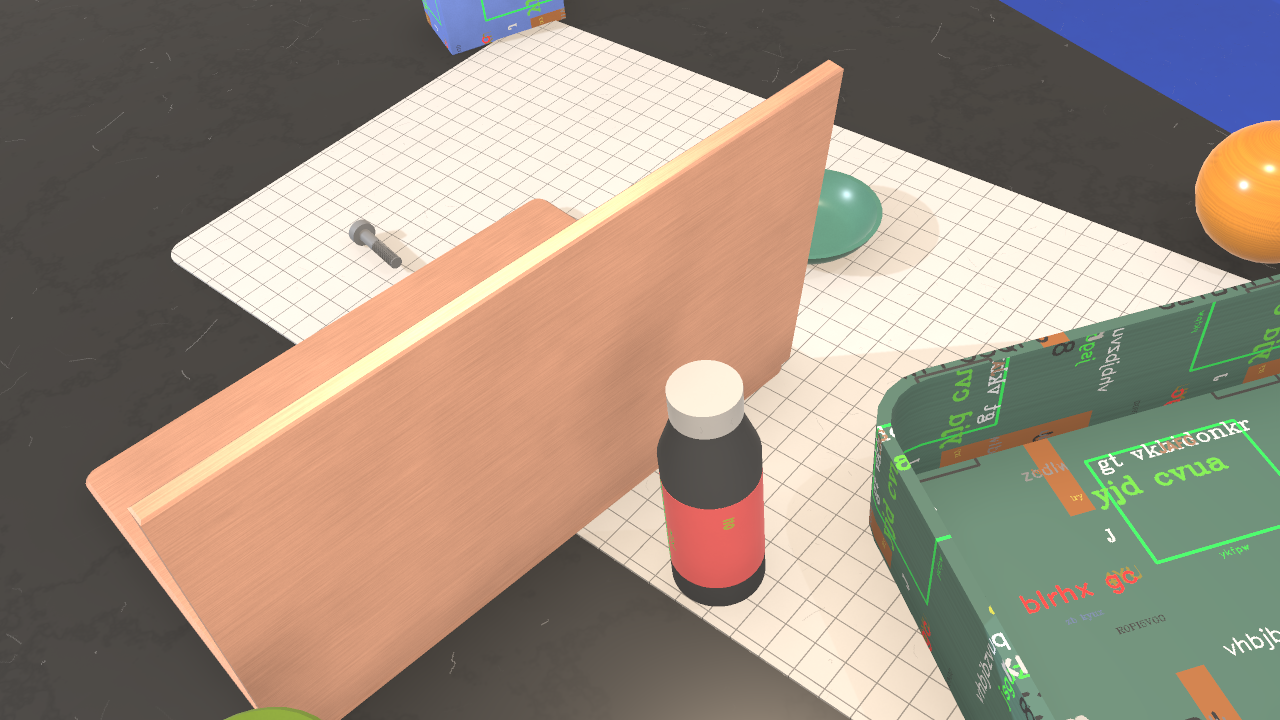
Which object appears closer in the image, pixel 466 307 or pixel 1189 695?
pixel 466 307

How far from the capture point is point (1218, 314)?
53.3cm

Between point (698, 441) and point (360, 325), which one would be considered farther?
point (360, 325)

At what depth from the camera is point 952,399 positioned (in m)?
0.524

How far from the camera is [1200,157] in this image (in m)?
0.710

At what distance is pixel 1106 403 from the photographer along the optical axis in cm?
55.8

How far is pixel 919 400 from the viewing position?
51.7 cm

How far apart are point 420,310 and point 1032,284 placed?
34.1 centimetres

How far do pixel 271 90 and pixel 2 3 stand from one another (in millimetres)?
329

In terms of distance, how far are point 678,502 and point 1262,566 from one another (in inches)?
10.14

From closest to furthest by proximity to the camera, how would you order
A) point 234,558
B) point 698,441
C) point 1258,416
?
point 234,558 → point 698,441 → point 1258,416

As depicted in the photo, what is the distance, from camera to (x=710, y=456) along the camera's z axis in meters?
0.453

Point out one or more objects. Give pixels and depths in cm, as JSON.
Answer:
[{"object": "laptop", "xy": [469, 414], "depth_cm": 42.1}, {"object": "bottle", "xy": [712, 486], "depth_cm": 45.9}]

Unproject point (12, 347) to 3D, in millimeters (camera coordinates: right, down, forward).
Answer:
(-371, -7, 690)

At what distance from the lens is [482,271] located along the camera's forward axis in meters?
0.677

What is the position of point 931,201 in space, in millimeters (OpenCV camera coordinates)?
(175, -95, 702)

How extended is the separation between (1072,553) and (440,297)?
0.360m

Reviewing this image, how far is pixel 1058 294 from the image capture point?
637 mm
